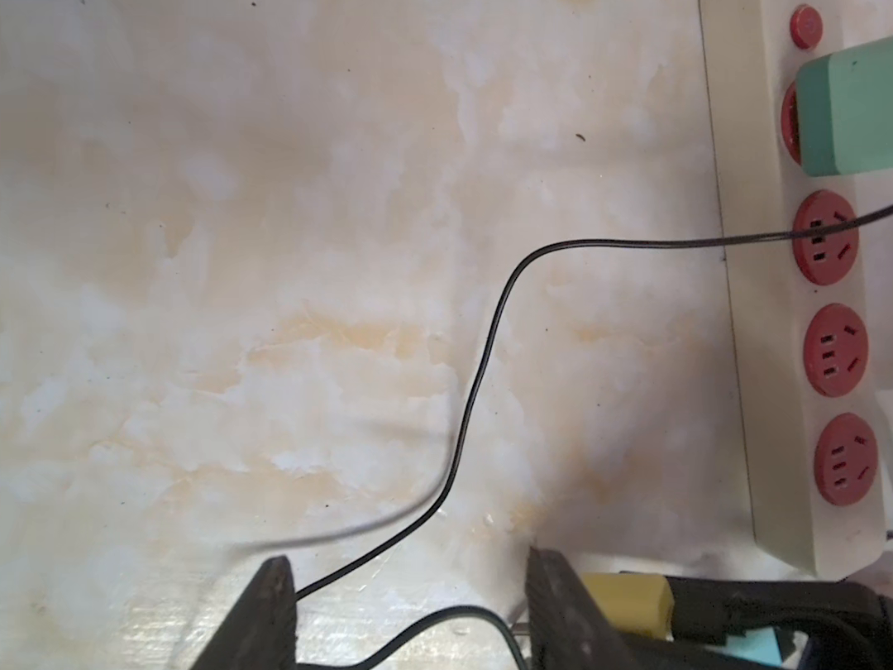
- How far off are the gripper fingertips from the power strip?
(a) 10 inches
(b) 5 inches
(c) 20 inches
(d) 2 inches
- a
